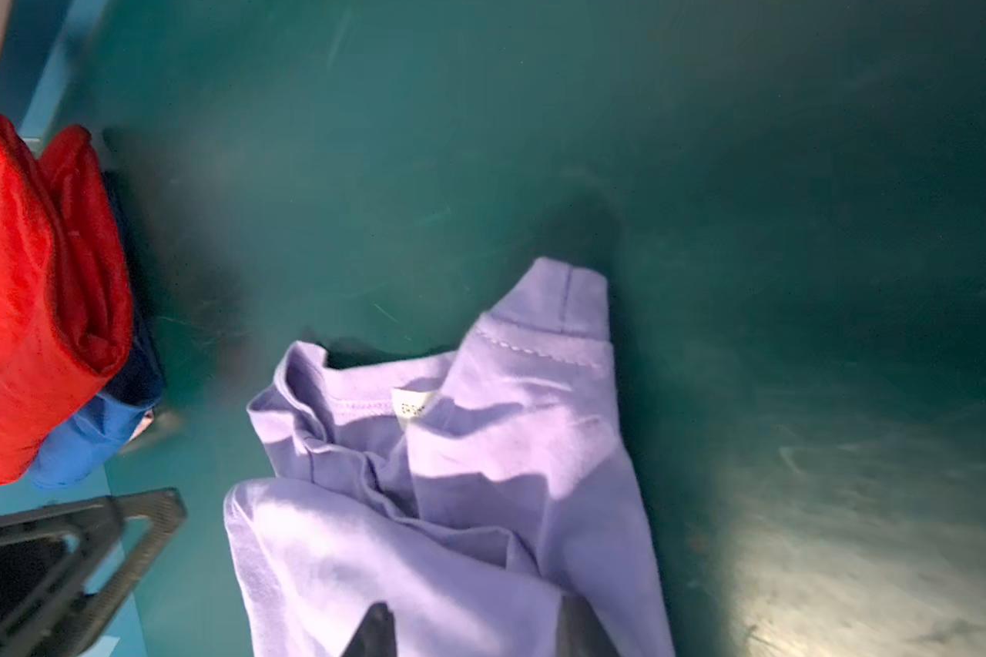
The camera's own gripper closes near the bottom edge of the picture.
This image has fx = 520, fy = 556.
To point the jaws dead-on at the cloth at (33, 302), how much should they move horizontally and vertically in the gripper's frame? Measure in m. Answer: 0.29 metres left and 0.05 metres down
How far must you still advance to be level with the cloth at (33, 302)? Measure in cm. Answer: 27 centimetres
